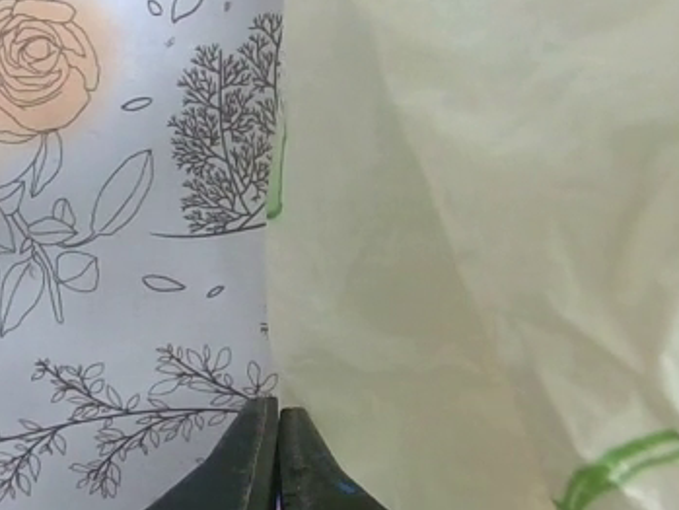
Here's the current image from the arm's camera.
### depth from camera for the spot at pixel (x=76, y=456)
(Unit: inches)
approx. 6.4 inches

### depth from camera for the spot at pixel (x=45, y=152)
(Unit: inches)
approx. 6.0 inches

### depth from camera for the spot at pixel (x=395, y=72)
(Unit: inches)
approx. 5.9 inches

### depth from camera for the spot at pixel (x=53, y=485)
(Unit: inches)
approx. 6.4 inches

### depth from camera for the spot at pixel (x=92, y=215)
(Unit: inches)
approx. 6.2 inches

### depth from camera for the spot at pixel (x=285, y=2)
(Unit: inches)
approx. 6.2 inches

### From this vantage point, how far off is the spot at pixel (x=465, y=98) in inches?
approx. 5.9 inches

